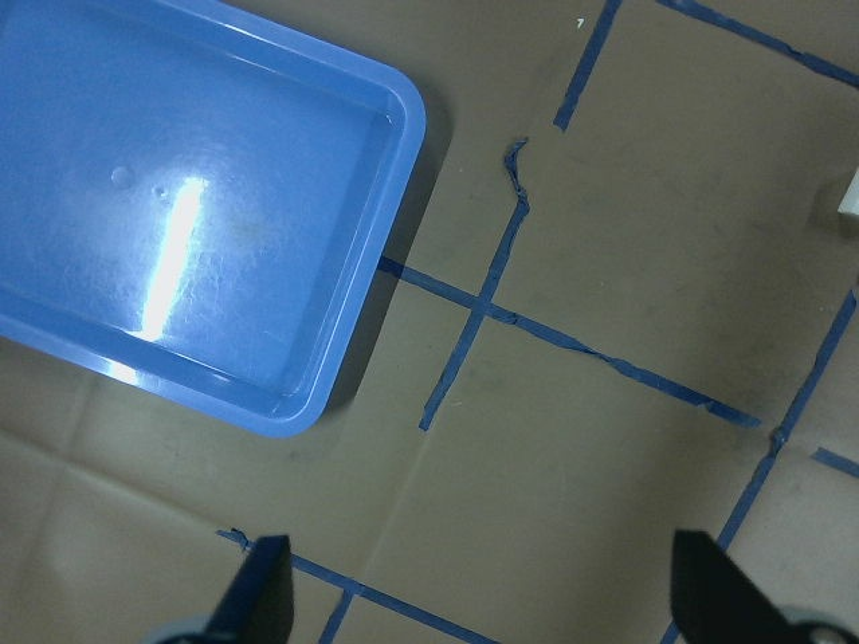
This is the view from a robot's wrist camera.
Where does the tray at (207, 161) sit laterally compared with the fingertips, in m? Number only. Use signs: + is right.
-0.174
Advance the TCP 0.6m along its approach direction: would it remain short of the tray?
no
Looking at the wrist feed, should the fingers be moved up or down to point at the tray?
up
